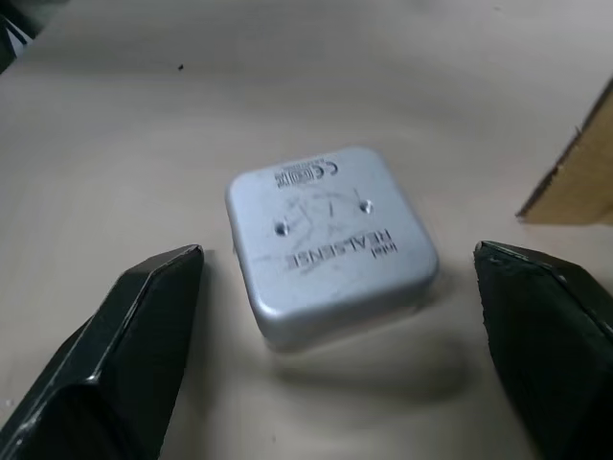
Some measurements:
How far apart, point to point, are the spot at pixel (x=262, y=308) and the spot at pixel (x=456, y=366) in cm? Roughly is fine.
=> 4
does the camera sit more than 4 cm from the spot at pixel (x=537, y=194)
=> Yes
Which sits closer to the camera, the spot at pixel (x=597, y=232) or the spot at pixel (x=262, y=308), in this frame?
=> spot at pixel (x=262, y=308)
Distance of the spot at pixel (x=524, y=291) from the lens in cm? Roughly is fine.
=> 7
